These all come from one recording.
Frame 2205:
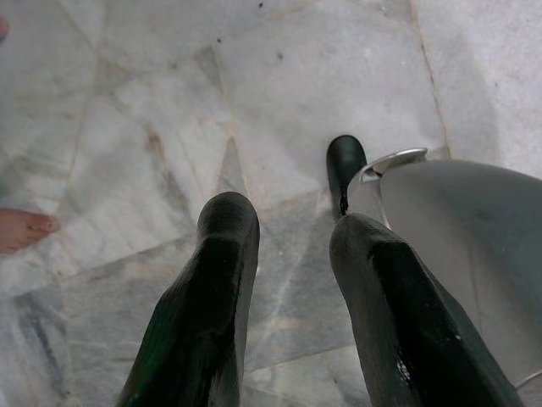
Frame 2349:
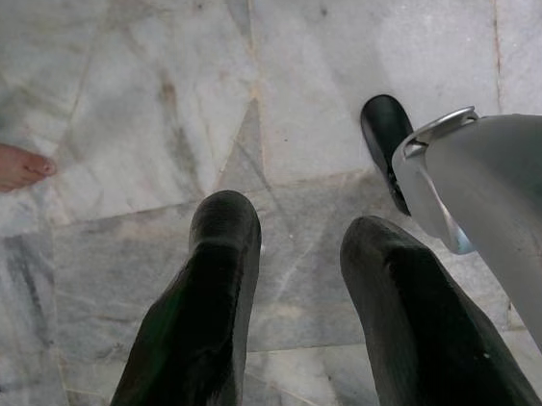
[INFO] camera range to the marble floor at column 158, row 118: 0.662 metres
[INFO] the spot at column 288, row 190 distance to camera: 0.645 metres
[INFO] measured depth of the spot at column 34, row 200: 0.749 metres
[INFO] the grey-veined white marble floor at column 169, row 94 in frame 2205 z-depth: 0.618 metres
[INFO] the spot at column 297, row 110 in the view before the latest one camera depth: 0.599 metres
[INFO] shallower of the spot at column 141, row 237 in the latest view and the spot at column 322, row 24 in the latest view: the spot at column 322, row 24 in the latest view
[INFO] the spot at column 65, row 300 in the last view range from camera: 0.791 metres
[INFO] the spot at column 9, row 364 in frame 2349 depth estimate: 0.847 metres
